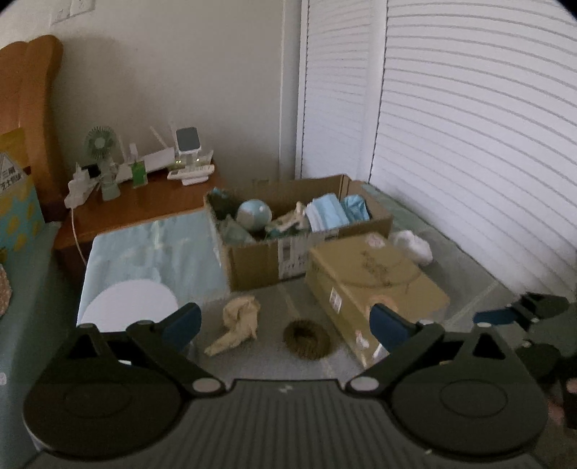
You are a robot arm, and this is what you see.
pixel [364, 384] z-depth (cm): 6.1
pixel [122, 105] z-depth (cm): 68.6
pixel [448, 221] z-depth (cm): 41.8
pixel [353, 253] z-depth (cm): 27.6
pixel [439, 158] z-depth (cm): 40.4
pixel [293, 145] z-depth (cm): 101.2
